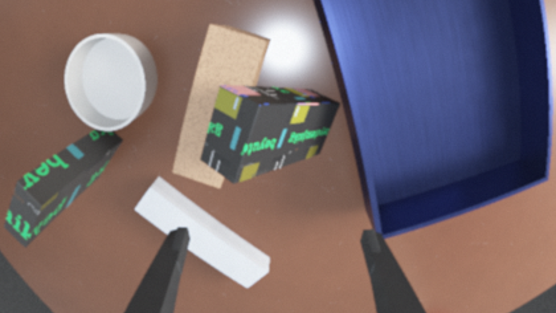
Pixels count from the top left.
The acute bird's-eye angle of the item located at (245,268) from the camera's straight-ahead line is 52 deg.
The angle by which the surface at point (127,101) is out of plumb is 90 deg.
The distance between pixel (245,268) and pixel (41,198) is 7 inches.
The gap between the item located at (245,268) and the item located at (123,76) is 2 inches.
